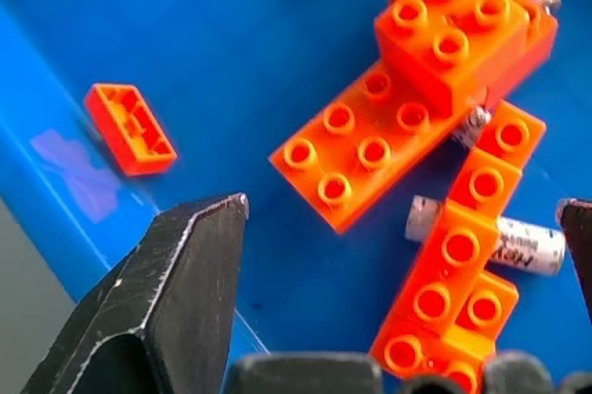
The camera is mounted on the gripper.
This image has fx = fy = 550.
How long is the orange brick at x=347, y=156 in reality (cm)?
4.3 cm
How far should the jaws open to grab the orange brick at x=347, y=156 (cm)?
2.7 cm
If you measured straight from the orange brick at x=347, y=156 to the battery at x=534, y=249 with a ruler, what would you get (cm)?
5.8 cm
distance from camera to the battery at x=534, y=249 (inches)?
6.0 in
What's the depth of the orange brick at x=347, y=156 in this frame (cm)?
14.8 cm
